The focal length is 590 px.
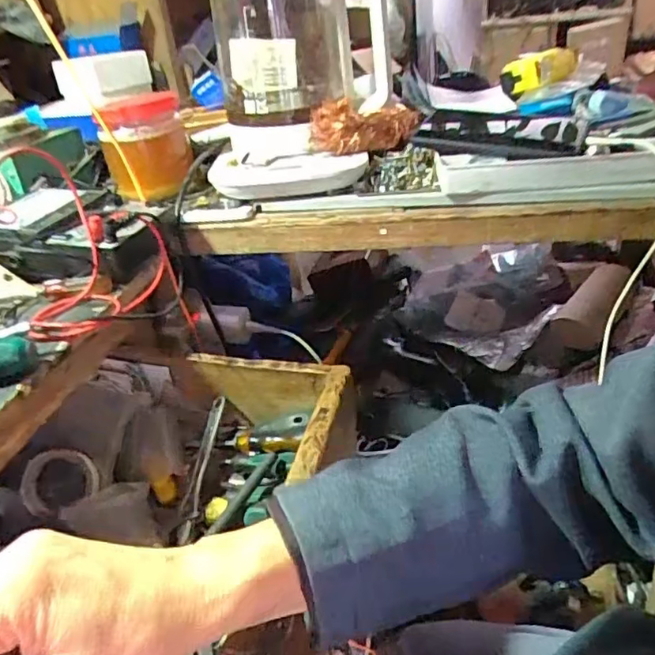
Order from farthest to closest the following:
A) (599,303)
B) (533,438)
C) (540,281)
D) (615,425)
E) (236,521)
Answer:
(540,281), (599,303), (236,521), (533,438), (615,425)

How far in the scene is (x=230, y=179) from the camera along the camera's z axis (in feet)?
1.99

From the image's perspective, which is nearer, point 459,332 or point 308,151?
point 308,151

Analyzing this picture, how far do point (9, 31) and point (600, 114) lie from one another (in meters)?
0.88

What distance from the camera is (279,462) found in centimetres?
52.5

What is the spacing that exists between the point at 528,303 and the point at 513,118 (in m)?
0.32

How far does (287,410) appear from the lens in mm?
571

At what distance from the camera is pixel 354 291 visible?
101.3 cm

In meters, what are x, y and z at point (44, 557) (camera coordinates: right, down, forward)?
(-0.130, 0.106, 0.274)

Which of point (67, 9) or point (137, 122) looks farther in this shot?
point (67, 9)

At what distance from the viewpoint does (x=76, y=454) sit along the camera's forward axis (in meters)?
0.52

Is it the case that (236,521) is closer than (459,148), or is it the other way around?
(236,521)

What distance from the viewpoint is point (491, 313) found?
0.90 metres

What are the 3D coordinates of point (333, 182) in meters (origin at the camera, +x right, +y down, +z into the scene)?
(0.006, -0.146, 0.594)

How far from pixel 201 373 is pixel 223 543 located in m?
0.28

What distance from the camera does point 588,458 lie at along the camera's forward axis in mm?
328

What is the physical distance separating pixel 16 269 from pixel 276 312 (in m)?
0.47

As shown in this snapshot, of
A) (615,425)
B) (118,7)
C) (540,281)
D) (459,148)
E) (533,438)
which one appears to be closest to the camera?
(615,425)

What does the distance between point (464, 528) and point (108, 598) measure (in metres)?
0.19

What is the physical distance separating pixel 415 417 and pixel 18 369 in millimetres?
551

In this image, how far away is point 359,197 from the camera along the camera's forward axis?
1.946 feet

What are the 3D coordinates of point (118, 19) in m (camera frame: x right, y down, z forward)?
(-0.367, -0.541, 1.031)

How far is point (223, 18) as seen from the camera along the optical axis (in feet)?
2.29
